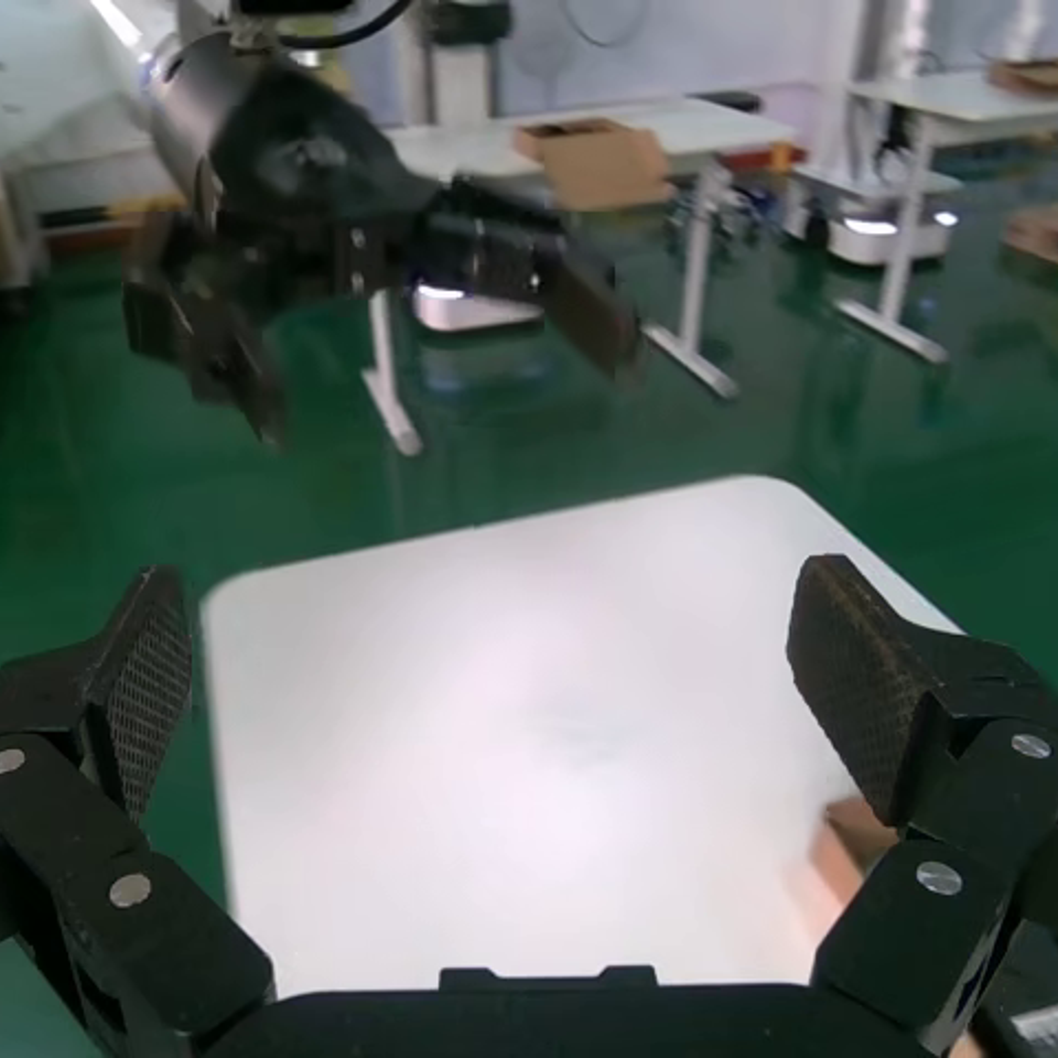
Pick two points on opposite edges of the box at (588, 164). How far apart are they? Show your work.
True size ≈ 29.5 cm
Endpoints: (546, 169), (666, 157)
Size in the image = sqrt((666 - 546)^2 + (169 - 157)^2) = 121 px
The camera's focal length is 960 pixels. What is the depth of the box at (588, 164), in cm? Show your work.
Distance from the camera = focal length * true size / size in the image = 960 * 29.5 / 121 = 234.0 cm
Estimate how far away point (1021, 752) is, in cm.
9.8
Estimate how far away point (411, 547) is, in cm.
91.8
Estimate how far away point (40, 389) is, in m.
2.936
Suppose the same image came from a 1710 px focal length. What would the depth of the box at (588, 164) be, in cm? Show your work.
Distance from the camera = focal length * true size / size in the image = 1710 * 29.5 / 121 = 416.9 cm
